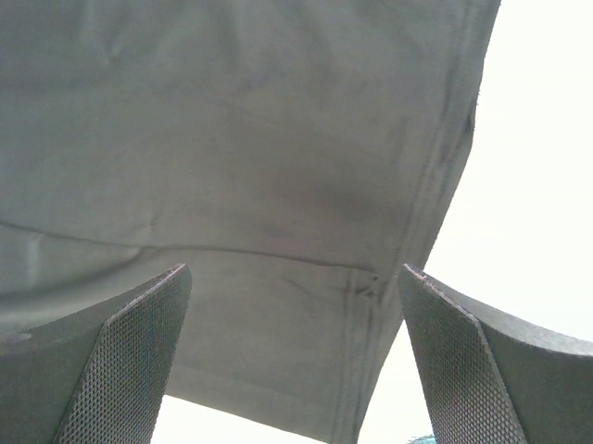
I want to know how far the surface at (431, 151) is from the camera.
approximately 23.0 cm
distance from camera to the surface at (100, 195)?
approximately 26.5 cm
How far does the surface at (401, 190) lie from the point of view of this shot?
approximately 23.7 cm
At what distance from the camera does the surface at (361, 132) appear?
approximately 23.4 cm
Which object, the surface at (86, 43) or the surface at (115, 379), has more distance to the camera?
the surface at (86, 43)
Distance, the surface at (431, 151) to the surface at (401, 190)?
approximately 3.0 cm
